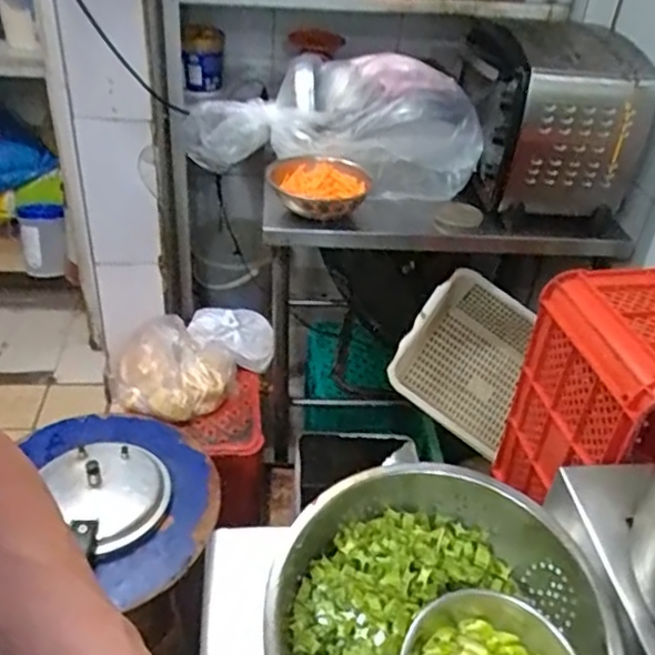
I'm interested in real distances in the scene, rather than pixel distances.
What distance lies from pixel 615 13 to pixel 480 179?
24.92 inches

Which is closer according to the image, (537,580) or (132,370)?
(537,580)

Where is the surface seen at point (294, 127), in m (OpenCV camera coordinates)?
(-0.072, -0.443, 1.485)

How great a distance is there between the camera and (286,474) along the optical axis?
165.2cm

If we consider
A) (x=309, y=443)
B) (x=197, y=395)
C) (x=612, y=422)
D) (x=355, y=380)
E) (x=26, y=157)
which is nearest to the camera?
(x=612, y=422)

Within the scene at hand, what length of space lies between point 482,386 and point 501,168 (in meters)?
0.480

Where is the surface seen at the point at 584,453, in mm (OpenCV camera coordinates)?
(385, 189, 1005)

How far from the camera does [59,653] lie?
1.326 ft

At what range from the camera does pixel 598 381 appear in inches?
37.69

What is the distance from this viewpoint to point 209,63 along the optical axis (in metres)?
1.765

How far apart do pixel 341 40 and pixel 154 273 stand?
855 mm

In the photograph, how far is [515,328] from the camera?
4.883 ft

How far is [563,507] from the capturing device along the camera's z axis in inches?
31.33

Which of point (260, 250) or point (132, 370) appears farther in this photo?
point (260, 250)

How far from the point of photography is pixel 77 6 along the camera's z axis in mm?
1377

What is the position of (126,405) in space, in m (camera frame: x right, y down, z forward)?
(-0.486, 0.189, 1.618)

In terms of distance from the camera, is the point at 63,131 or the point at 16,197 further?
the point at 16,197

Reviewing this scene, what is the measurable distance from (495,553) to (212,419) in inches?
38.20

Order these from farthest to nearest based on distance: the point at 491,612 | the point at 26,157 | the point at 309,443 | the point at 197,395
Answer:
the point at 26,157 → the point at 197,395 → the point at 309,443 → the point at 491,612

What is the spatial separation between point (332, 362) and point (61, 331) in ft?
3.054

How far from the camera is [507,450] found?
1258mm

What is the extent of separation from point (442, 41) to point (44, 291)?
56.46 inches

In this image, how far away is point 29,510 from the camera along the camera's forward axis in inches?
17.06
